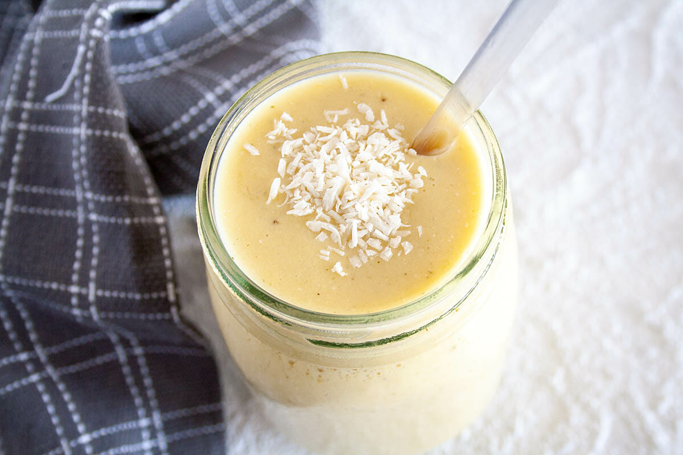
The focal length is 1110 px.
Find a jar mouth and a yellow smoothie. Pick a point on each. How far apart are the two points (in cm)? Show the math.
Jar mouth: at (368, 319), depth ≈ 24.1 cm
Yellow smoothie: at (298, 245), depth ≈ 25.6 cm
Difference in the image plane ≈ 2.2 cm
Depth difference = 25.6 - 24.1 = 1.5 cm
Straight-line distance = √(difference in the image plane² + depth difference²) = √(2.2² + 1.5²) = 2.7 cm
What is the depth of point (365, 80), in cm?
28.3
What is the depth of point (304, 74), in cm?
28.3
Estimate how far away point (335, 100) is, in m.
0.280
